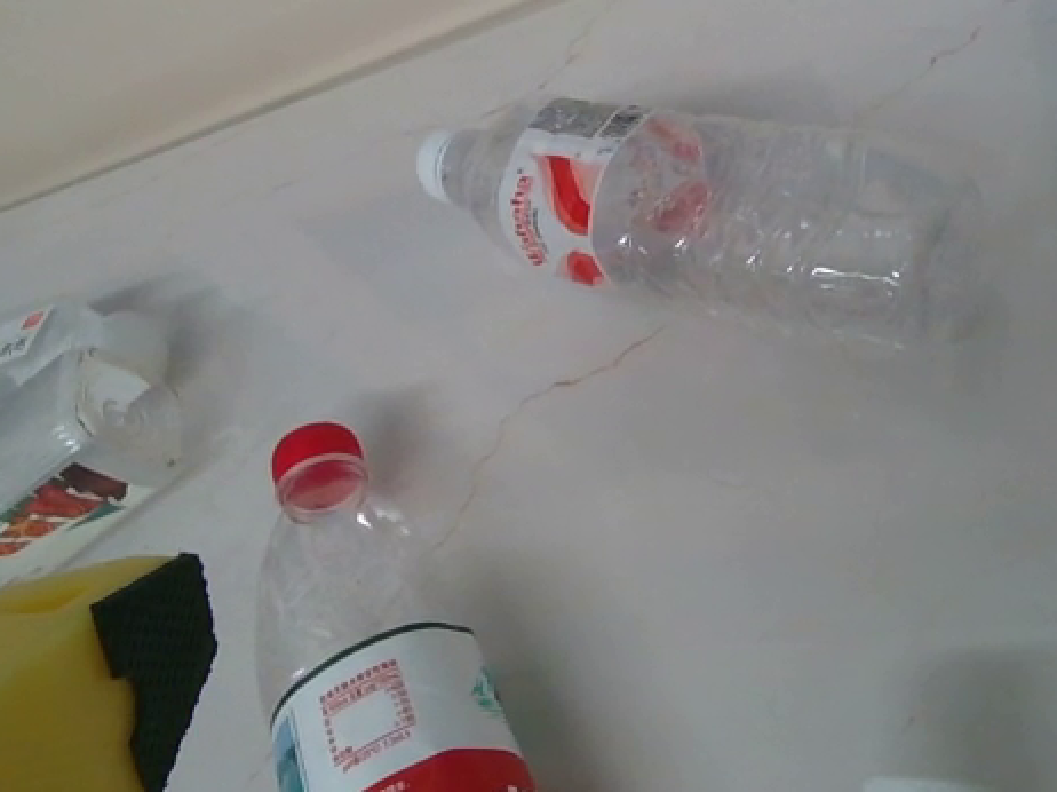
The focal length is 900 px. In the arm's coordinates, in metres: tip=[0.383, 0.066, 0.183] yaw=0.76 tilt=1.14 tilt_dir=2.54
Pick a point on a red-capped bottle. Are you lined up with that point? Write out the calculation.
Red-capped bottle: at (399, 699)
Spot straight below the gripper: (896, 771)
Error right in the image ~ -0.123 m
Error up in the image ~ 0.022 m
Image right, in the arm's axes = (cos(yaw), sin(yaw)) = (cos(0.76), sin(0.76)) = (0.725, 0.689)
Image up, in the arm's axes = (-sin(yaw), cos(yaw)) = (-0.689, 0.725)
Move = error right * image right + error up * image up = -0.123 * (0.725, 0.689) + 0.022 * (-0.689, 0.725) = (-0.104, -0.069) m
Target = tip + move = (0.383, 0.066) + (-0.104, -0.069) = (0.279, -0.003) m
Distance to move = sqrt((-0.104)**2 + (-0.069)**2) = 0.125 m
Lined up (within 0.02 m)? 0.125 >= 0.02, so no
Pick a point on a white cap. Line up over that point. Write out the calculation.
White cap: at (435, 165)
Spot straight below the gripper: (896, 771)
Error right in the image ~ -0.150 m
Error up in the image ~ 0.230 m
Image right, in the arm's axes = (cos(yaw), sin(yaw)) = (cos(0.76), sin(0.76)) = (0.725, 0.689)
Image up, in the arm's axes = (-sin(yaw), cos(yaw)) = (-0.689, 0.725)
Move = error right * image right + error up * image up = -0.150 * (0.725, 0.689) + 0.230 * (-0.689, 0.725) = (-0.267, 0.063) m
Target = tip + move = (0.383, 0.066) + (-0.267, 0.063) = (0.116, 0.129) m
Distance to move = sqrt((-0.267)**2 + 0.063**2) = 0.274 m
Lined up already (within 0.02 m)? 0.274 >= 0.02, so no
